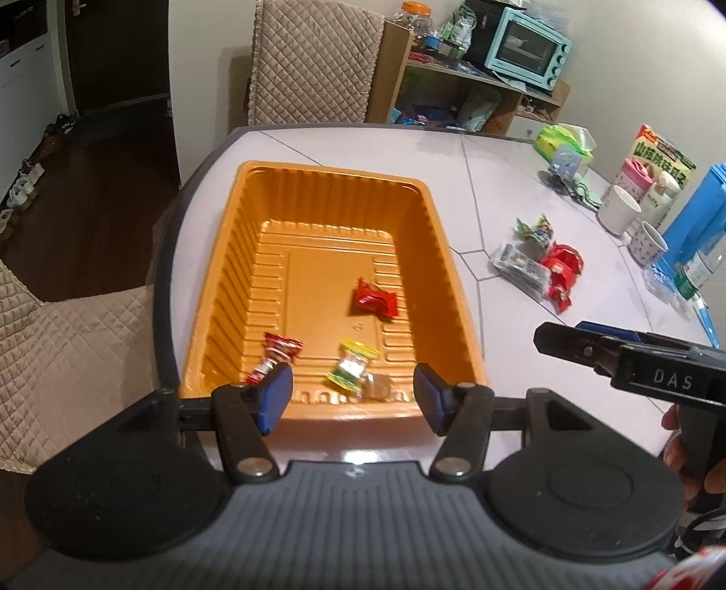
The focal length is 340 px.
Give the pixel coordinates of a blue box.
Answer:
[694, 227]

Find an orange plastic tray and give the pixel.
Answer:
[331,174]

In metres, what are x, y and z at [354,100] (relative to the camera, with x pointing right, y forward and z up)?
(0.002, 1.107, 0.681)

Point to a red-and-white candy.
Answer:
[274, 356]

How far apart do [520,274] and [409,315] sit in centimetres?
17.3

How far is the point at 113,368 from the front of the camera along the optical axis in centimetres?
53.4

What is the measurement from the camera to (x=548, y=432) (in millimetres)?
66

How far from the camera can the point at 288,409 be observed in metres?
0.198

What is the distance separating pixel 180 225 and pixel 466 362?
342mm

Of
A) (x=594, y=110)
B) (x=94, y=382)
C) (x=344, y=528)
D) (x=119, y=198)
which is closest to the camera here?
(x=344, y=528)

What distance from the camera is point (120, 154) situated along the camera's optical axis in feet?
5.321

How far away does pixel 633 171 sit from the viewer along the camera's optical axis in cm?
55.3

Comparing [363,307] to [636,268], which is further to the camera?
[636,268]

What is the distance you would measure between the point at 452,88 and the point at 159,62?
2123 millimetres

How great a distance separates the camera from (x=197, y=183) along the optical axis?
1.358 feet

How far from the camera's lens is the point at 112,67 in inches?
66.92

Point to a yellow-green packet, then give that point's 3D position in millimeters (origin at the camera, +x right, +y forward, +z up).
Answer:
[351,367], at (-2, 280, -68)

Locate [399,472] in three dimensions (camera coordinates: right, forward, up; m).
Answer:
(0.009, 0.059, -0.037)

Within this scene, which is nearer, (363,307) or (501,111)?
(363,307)

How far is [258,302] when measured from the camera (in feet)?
1.047

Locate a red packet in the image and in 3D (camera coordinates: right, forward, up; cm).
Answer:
(374,303), at (1.9, 32.4, -1.6)

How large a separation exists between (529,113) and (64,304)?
180.6 centimetres
